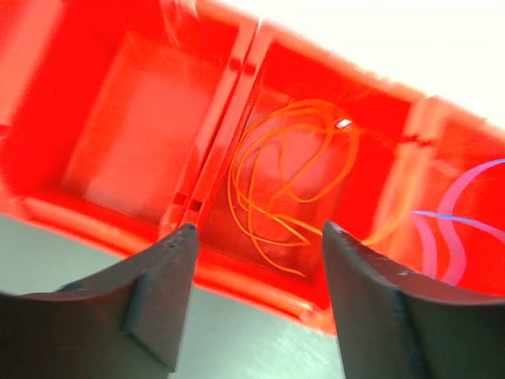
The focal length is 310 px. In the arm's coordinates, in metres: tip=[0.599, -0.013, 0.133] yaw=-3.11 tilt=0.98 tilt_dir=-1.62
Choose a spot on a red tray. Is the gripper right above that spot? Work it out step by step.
Red tray: pixel (229, 118)
Spot straight below the gripper: (245, 226)
Error right in the picture ≈ -0.015 m
Error up in the picture ≈ 0.066 m
Picture right, in the arm's axes = (cos(yaw), sin(yaw)) = (cos(-3.11), sin(-3.11)) = (-1.000, -0.032)
Picture up, in the arm's axes = (-sin(yaw), cos(yaw)) = (0.032, -1.000)
Move = error right × picture right + error up × picture up = -0.015 × (-1.000, -0.032) + 0.066 × (0.032, -1.000) = (0.017, -0.066) m
Goal = tip + move = (0.599, -0.013) + (0.017, -0.066) = (0.616, -0.079) m
Length of the move = √(0.017² + (-0.066)²) = 0.068 m
Lined up (within 0.02 m)? 0.068 ≥ 0.02, so no
